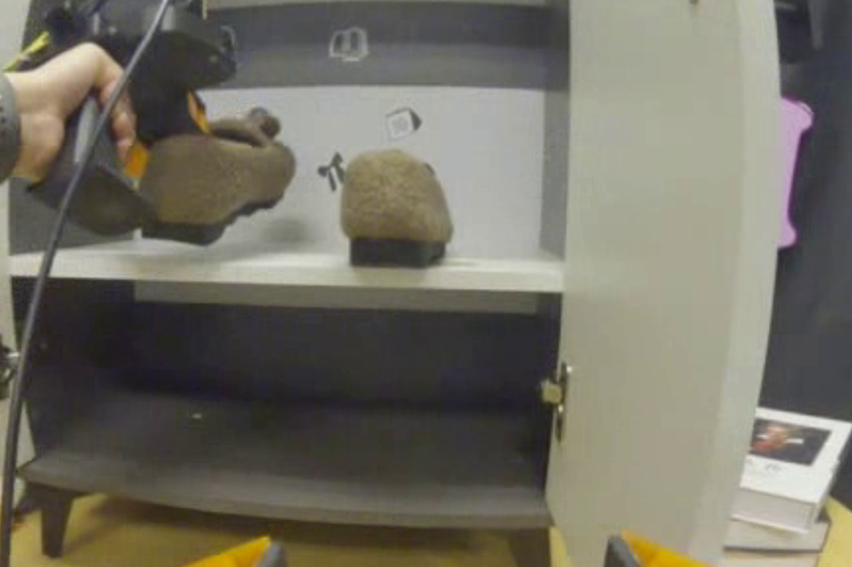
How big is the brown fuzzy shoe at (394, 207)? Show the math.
True span ≈ 7.1 cm
Opposite edges: (341, 207), (447, 207)
Apparent span = 447 - 341 = 106 px
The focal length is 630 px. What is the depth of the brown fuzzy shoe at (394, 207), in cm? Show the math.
Depth = focal length × true span / apparent span = 630 × 7.1 / 106 = 42.2 cm
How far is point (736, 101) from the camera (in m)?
0.192
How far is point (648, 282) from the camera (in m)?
0.284
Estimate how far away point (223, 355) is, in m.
0.727
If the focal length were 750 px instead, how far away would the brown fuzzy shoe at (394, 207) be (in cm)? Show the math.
Depth = focal length × true span / apparent span = 750 × 7.1 / 106 = 50.2 cm
